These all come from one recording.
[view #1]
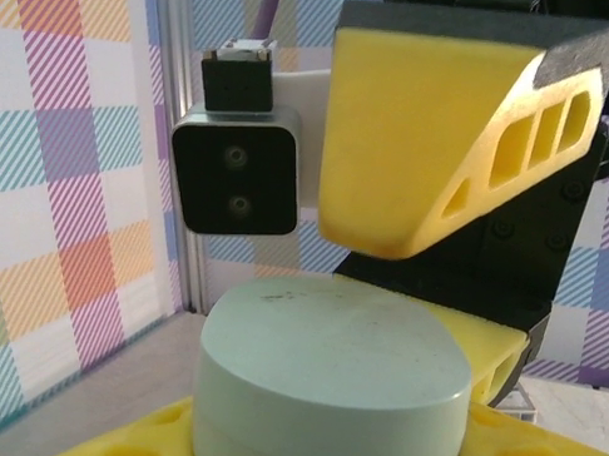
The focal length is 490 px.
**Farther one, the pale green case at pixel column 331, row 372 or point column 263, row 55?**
It would be point column 263, row 55.

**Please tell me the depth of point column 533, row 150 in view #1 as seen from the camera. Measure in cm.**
8.9 centimetres from the camera.

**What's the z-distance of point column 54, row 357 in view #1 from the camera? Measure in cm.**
Depth: 64.8 centimetres.

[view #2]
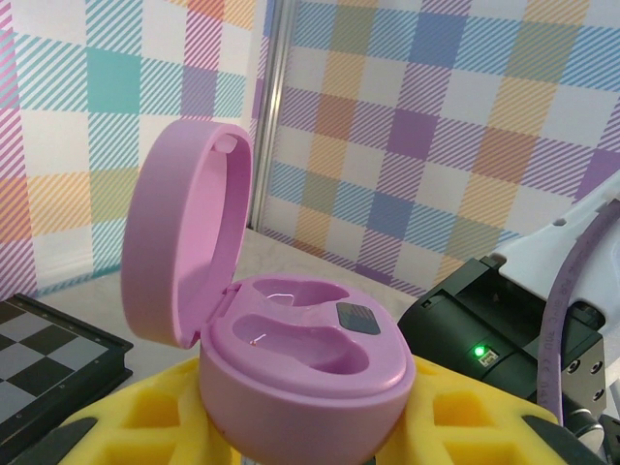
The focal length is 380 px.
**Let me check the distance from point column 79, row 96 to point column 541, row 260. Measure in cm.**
It comes to 59.4 centimetres.

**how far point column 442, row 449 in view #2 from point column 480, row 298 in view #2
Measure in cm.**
Somewhere around 14.0 centimetres.

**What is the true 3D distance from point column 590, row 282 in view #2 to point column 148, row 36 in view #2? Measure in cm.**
It comes to 65.7 centimetres.

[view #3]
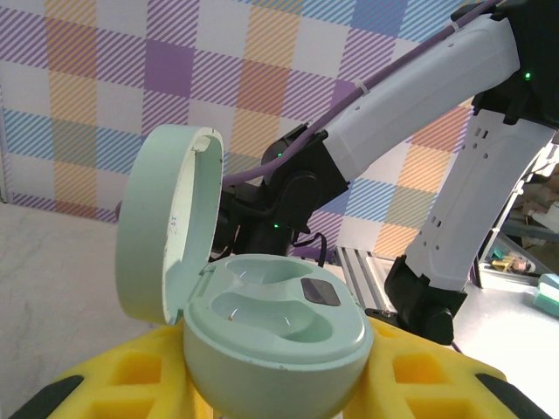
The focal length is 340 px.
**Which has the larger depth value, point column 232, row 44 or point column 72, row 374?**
It's point column 232, row 44.

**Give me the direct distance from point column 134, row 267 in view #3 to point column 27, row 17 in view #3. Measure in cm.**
Roughly 75.3 centimetres in a straight line.

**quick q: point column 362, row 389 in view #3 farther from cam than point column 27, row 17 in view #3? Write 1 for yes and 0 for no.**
0

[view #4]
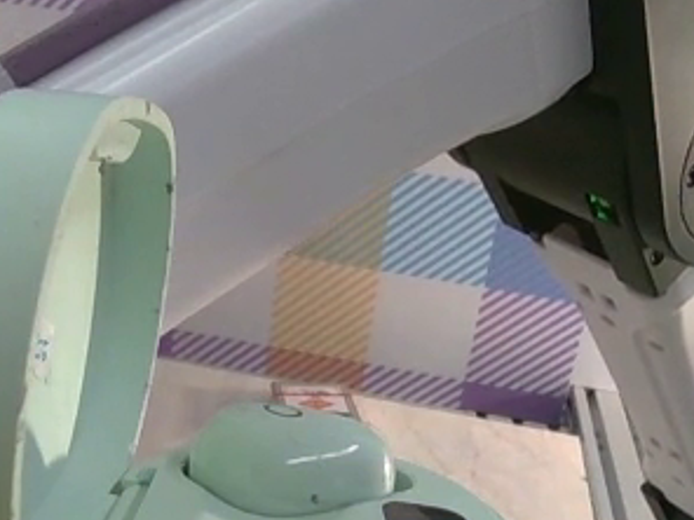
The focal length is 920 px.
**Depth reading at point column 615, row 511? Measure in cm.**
62.6 centimetres, roughly.

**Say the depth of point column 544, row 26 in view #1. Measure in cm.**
The camera is 8.3 centimetres from point column 544, row 26 in view #1.

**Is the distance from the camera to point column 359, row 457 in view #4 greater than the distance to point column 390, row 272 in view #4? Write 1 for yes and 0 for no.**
0

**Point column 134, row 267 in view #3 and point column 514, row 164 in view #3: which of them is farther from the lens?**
Point column 514, row 164 in view #3.

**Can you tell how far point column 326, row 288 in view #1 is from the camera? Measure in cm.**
8.3 centimetres or so.

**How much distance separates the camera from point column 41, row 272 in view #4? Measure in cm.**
Looks like 6.3 centimetres.

